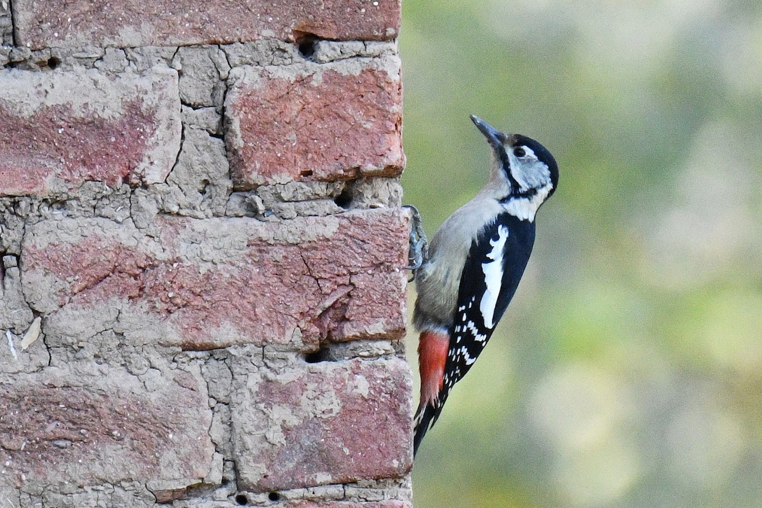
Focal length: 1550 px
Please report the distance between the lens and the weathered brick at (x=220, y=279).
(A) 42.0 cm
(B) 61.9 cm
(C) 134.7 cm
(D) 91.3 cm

(D)

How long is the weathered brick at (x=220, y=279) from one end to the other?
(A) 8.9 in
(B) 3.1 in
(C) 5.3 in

(A)

